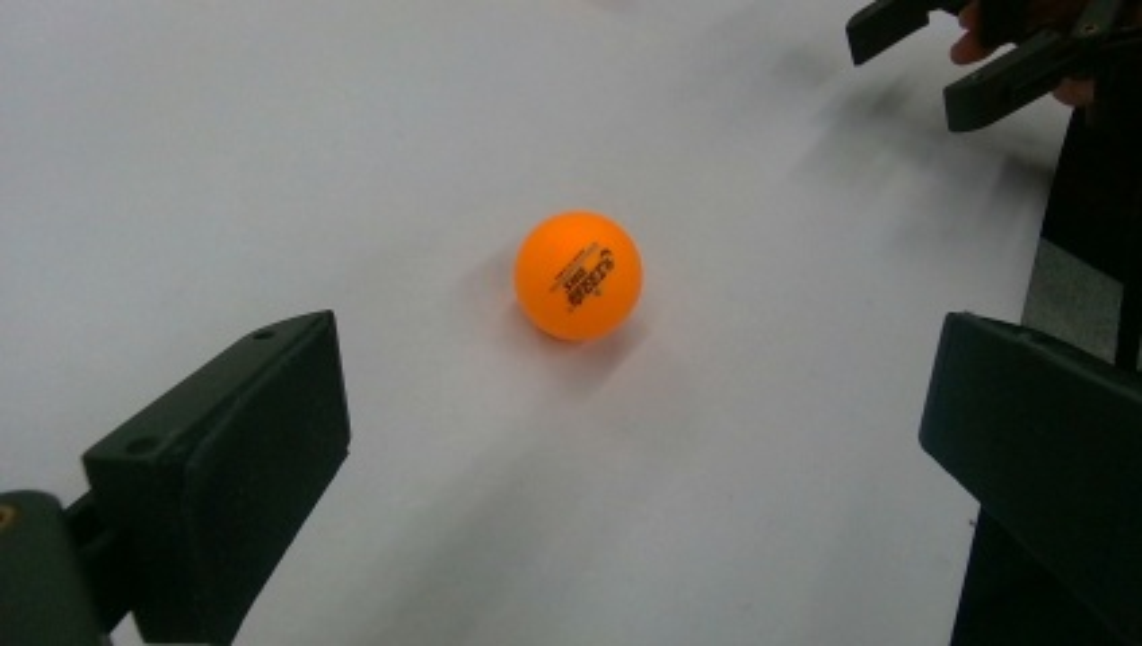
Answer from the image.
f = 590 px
teleop here, will the orange ball fit between the pads at 0.06 m open? True or false?
True.

